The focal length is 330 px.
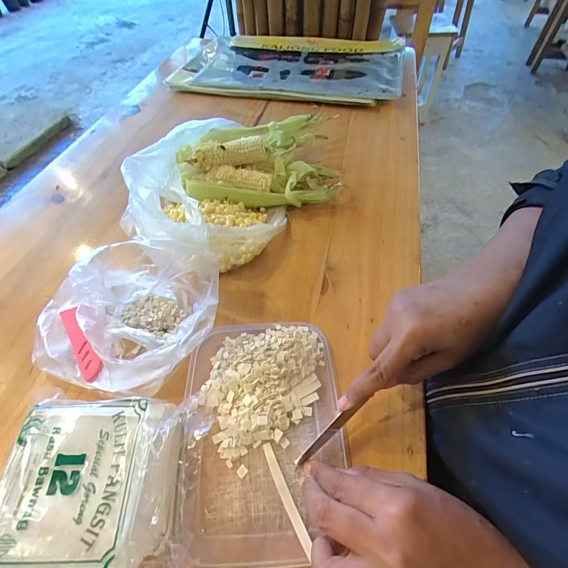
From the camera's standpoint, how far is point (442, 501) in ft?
0.695

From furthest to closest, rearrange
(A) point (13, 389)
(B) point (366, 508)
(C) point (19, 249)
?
(C) point (19, 249) > (A) point (13, 389) > (B) point (366, 508)

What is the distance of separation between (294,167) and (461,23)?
253.0cm

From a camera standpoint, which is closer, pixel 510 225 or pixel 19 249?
pixel 510 225

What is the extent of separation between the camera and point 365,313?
0.362 meters

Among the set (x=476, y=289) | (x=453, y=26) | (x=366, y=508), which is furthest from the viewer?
(x=453, y=26)

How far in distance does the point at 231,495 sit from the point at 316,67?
0.792 meters

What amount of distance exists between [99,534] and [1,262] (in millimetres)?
353

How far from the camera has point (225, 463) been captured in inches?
10.70

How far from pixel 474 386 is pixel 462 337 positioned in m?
0.046

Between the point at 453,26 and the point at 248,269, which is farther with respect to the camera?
the point at 453,26

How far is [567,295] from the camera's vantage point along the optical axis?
0.207 metres

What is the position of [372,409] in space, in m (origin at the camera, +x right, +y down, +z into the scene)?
(0.080, 0.113, 0.300)

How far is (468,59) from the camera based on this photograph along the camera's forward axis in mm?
2224

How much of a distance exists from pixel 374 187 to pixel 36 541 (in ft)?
1.653

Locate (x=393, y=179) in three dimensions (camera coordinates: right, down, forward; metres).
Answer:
(0.166, -0.158, 0.503)

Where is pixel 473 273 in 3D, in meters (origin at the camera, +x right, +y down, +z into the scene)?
(0.156, -0.009, 0.274)

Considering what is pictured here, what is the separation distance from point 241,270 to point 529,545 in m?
0.328

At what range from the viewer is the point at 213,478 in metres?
0.266

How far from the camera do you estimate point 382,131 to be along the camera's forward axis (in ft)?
1.882

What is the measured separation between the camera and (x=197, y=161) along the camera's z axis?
1.465ft

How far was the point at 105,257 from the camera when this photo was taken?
0.303 metres

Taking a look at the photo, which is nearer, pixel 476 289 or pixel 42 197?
pixel 476 289
